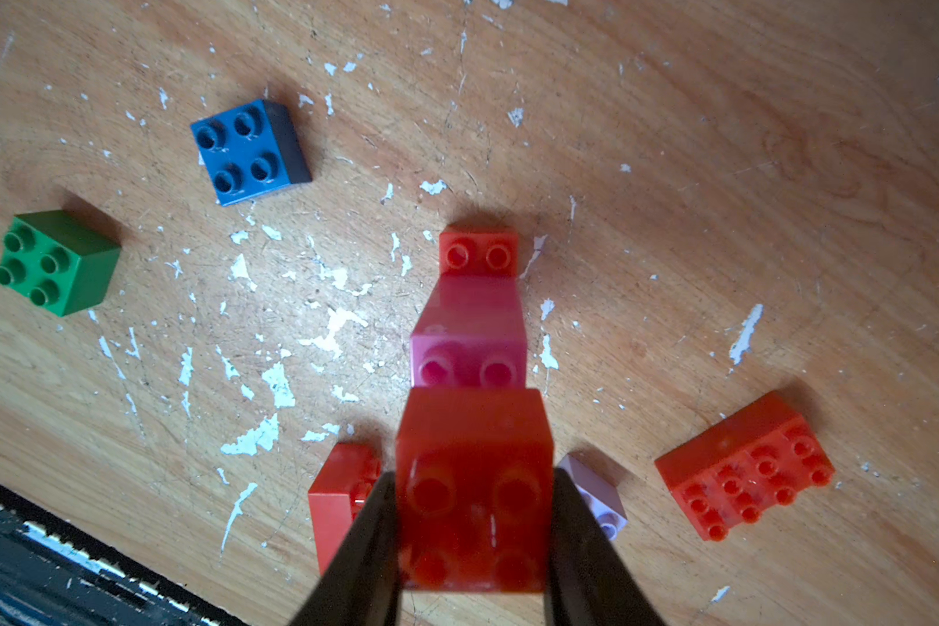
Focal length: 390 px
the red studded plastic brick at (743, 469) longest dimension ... 0.061 m
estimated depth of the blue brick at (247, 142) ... 0.154 m
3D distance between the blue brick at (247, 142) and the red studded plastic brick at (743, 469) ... 0.246 m
